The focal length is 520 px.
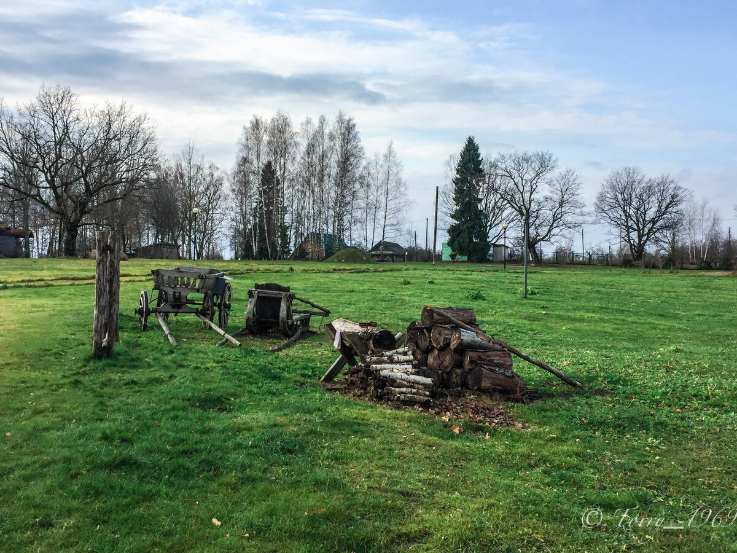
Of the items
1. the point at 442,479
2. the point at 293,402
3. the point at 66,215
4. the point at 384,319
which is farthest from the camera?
the point at 66,215

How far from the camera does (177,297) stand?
13594 millimetres

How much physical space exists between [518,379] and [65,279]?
24.3 meters

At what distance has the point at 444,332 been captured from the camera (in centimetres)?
909

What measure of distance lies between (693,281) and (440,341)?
3124cm

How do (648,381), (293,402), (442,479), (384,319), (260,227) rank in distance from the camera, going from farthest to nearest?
(260,227)
(384,319)
(648,381)
(293,402)
(442,479)

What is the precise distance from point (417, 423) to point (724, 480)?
360 cm

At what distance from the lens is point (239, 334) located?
13594 millimetres

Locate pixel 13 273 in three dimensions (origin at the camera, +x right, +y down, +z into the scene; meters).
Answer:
(-18.53, -0.14, 27.30)

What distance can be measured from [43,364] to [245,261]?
122 feet

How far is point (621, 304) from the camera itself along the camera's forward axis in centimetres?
2239

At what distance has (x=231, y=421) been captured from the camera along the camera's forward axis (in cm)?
703

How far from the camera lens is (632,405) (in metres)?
8.39

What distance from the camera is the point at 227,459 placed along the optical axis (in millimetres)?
5812

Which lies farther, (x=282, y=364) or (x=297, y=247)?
(x=297, y=247)

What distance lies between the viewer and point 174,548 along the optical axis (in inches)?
166

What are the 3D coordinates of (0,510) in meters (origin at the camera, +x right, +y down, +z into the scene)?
(-3.19, 2.04, 4.55)

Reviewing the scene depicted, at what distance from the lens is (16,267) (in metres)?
31.5

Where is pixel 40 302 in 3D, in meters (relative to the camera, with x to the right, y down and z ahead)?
(-10.64, 0.85, 17.00)

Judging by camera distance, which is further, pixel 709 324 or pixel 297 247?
pixel 297 247

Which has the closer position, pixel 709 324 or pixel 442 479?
pixel 442 479

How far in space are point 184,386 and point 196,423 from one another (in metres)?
1.82

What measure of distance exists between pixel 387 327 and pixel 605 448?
8.83 meters
